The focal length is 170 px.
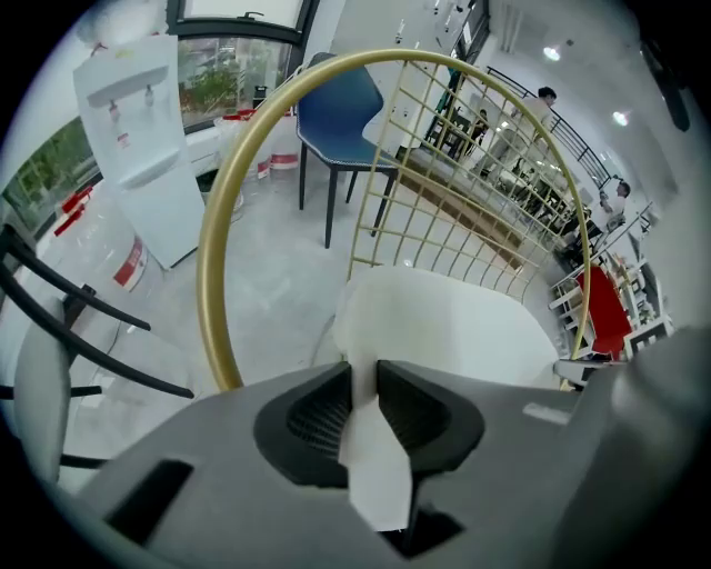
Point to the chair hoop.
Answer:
(211, 255)

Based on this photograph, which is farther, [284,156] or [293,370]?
[284,156]

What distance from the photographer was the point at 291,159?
2.758 ft

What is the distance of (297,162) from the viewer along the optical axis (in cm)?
88.4

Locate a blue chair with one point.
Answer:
(339, 111)

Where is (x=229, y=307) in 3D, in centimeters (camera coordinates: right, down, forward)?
(-50.0, 9.5, 54.6)

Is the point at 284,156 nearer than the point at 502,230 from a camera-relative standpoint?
Yes

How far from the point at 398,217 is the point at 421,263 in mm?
429

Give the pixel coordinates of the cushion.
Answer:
(456, 332)

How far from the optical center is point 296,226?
84.7 centimetres

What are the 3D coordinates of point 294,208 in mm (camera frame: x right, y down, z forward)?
(-387, -442, 917)

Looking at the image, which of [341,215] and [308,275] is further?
[341,215]

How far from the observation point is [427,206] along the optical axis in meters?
1.452

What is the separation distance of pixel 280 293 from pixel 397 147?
6.008ft

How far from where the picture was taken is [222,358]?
61mm

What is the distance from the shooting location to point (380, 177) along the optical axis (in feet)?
4.882

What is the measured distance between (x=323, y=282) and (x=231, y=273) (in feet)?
1.323

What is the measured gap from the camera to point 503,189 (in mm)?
2606

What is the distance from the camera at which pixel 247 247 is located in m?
0.696

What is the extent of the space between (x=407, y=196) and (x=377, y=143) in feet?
1.751
